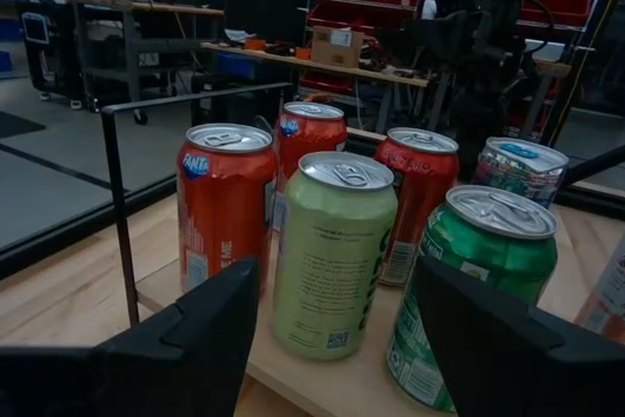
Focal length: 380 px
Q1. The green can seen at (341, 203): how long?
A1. 130 millimetres

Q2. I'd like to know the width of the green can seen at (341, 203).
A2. 60 millimetres

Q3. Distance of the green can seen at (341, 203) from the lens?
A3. 197 millimetres

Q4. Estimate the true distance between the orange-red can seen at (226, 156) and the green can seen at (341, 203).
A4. 77 millimetres

